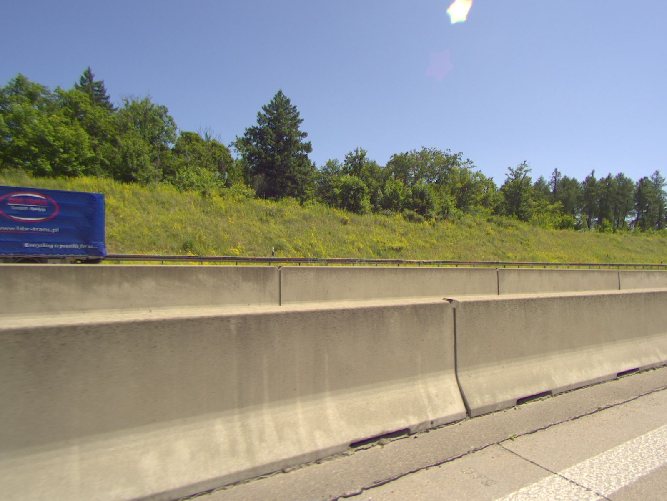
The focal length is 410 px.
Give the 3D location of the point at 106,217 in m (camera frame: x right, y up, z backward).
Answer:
(-8.01, 1.10, -14.43)

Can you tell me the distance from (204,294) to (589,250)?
6126cm

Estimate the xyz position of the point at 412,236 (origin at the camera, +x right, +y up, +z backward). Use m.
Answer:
(7.66, 1.29, -40.14)

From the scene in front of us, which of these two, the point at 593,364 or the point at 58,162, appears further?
the point at 58,162

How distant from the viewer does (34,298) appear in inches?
213

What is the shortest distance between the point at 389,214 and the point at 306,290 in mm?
38342

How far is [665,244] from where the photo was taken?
73.5 metres

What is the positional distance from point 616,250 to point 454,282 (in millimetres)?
62663

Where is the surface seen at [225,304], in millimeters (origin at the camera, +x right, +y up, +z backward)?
(-1780, -851, -6774)

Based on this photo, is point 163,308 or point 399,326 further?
point 163,308

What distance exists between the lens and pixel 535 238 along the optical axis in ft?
171

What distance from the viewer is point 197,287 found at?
6554 mm

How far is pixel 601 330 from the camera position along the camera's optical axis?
5282 millimetres

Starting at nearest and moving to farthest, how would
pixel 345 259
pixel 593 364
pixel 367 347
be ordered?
1. pixel 367 347
2. pixel 593 364
3. pixel 345 259

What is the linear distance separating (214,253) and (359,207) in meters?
20.1

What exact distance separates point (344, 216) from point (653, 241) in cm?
6403

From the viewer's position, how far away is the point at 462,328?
3912 mm

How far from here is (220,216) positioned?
103ft

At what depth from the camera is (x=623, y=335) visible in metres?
5.59

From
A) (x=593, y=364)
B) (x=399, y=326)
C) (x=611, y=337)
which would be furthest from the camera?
(x=611, y=337)

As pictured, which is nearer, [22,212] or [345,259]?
[22,212]

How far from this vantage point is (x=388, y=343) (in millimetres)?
3421

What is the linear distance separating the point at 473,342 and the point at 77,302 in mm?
5181
